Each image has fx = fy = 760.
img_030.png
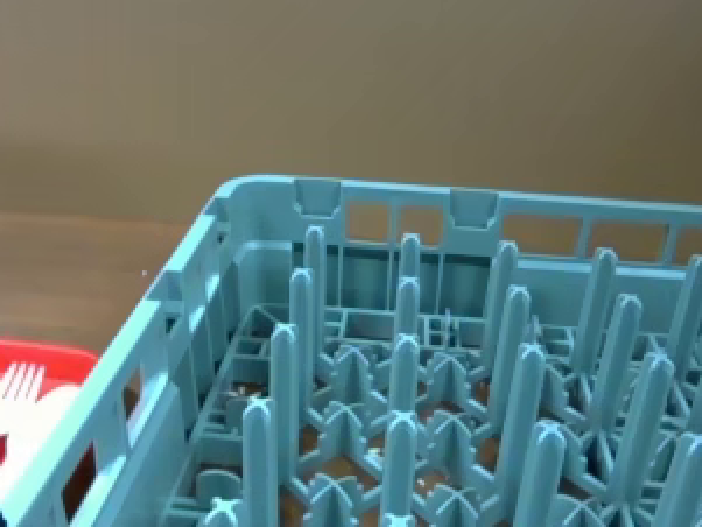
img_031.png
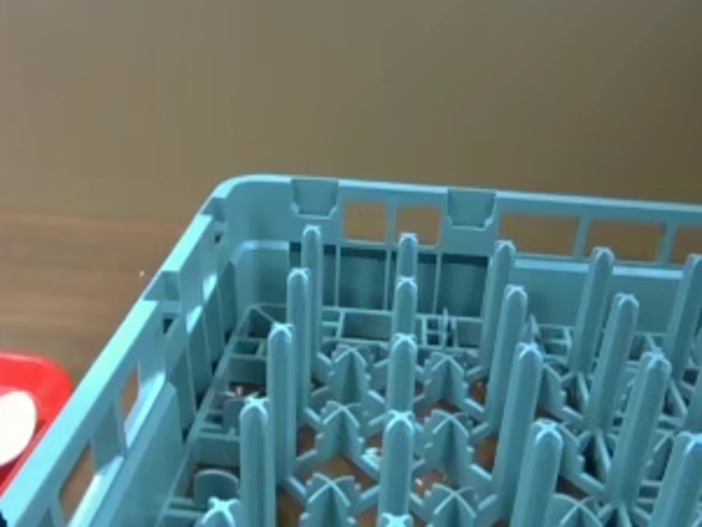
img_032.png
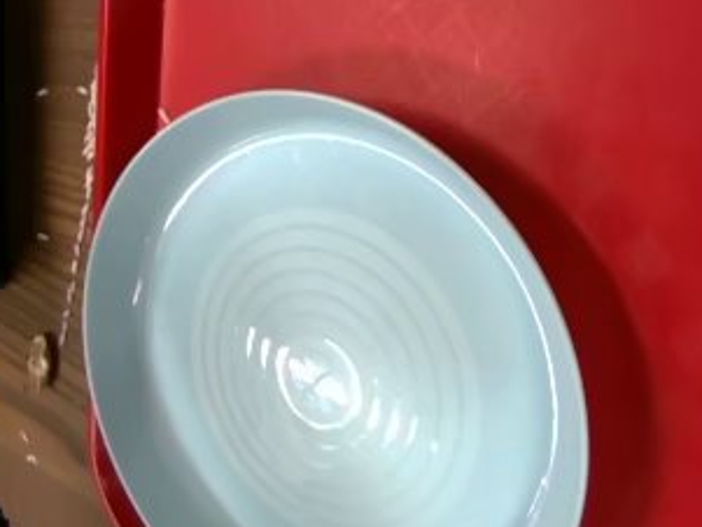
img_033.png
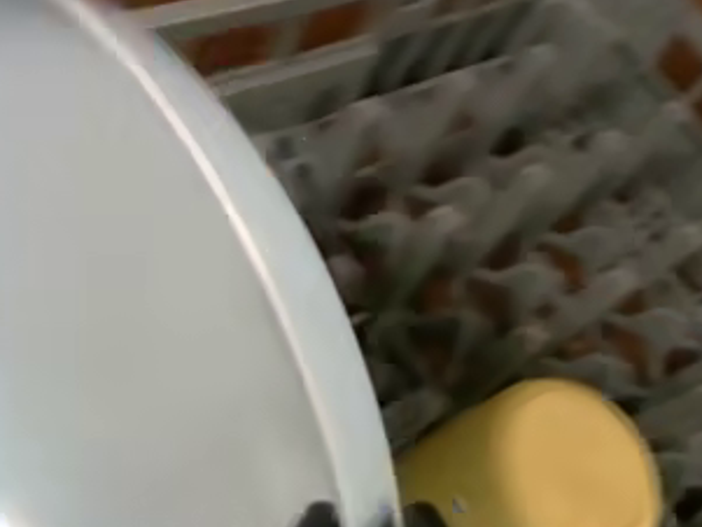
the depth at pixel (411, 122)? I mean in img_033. Seen from the camera, pixel (411, 122) lies at a depth of 35.7 centimeters.
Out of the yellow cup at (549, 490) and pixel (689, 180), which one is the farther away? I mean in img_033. Checking the yellow cup at (549, 490) against pixel (689, 180), the farther from the camera turns out to be pixel (689, 180).
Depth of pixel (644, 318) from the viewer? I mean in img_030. The camera sees pixel (644, 318) at a depth of 47.4 centimeters.
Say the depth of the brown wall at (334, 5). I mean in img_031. The distance between the lens and the brown wall at (334, 5) is 54.8 centimeters.
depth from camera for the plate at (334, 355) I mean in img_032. The camera's distance to the plate at (334, 355) comes out to 24.5 centimeters.
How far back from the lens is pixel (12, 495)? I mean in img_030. Relative to the camera, pixel (12, 495) sits at a depth of 21.3 centimeters.
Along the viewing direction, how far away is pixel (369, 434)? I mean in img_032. The image puts pixel (369, 434) at a depth of 24.4 centimeters.
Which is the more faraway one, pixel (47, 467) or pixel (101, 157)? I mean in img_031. Between pixel (47, 467) and pixel (101, 157), the greater distance from the camera belongs to pixel (101, 157).
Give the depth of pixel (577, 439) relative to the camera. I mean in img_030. Pixel (577, 439) sits 39.1 centimeters from the camera.
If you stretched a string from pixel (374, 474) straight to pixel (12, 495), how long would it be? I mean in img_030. The distance from pixel (374, 474) to pixel (12, 495) is 19.2 centimeters.
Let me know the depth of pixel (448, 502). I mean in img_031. The distance between the lens and pixel (448, 502) is 32.8 centimeters.
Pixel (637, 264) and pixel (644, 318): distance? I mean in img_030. Between pixel (637, 264) and pixel (644, 318), the distance is 3.5 centimeters.
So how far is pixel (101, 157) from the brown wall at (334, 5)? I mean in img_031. In the real scene, pixel (101, 157) and the brown wall at (334, 5) are separated by 22.7 centimeters, point to point.
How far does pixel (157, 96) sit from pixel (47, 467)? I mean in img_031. Between pixel (47, 467) and pixel (157, 96), the distance is 41.9 centimeters.
